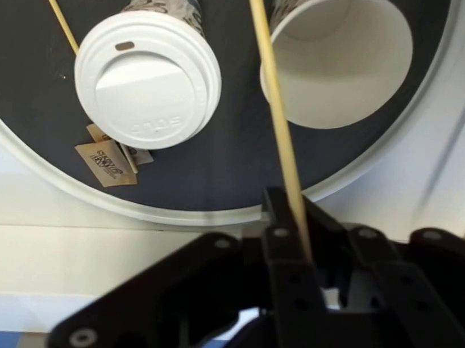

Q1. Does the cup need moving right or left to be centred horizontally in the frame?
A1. Left

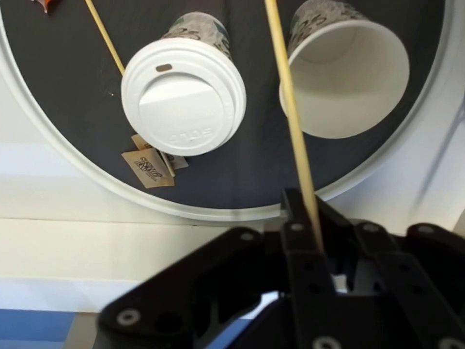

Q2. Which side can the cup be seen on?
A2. Right

